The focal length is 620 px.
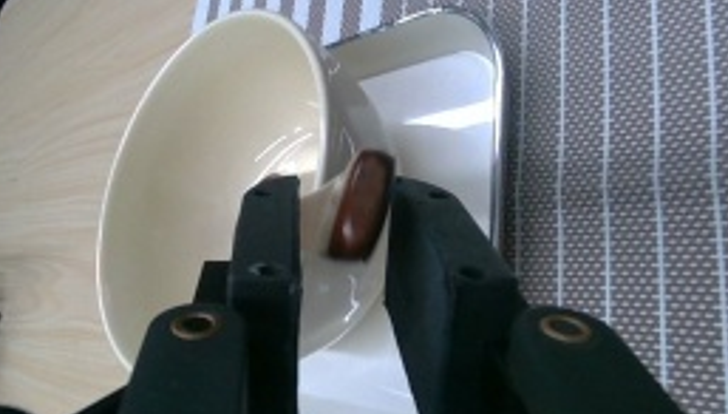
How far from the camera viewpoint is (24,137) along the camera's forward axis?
537 millimetres

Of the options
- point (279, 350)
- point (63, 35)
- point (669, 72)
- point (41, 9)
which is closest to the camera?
point (279, 350)

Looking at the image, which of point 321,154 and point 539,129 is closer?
point 321,154

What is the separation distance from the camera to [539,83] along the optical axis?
0.658 ft

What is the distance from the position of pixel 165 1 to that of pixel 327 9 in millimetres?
174

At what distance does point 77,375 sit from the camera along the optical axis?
1.172 ft

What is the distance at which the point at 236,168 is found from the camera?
0.247 m

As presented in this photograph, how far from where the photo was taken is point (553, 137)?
0.634 feet

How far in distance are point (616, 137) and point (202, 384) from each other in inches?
6.04

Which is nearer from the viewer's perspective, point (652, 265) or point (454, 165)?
point (652, 265)

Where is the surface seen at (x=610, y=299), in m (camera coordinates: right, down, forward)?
(0.064, 0.024, 0.172)

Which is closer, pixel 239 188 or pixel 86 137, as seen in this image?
pixel 239 188

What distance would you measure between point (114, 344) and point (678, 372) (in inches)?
6.39

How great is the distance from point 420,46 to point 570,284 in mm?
98

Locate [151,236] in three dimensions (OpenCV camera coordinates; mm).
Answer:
(-84, 12, 235)

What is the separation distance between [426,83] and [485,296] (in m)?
0.160

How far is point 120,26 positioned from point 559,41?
1.162 feet

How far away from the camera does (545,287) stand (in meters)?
0.184

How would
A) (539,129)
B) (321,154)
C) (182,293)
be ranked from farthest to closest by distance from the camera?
(182,293) → (539,129) → (321,154)

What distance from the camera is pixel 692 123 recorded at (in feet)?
0.556

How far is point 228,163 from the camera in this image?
24.5cm

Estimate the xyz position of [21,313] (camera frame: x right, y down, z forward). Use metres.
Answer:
(-0.258, 0.081, 0.439)

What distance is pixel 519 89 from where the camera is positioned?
0.205 meters
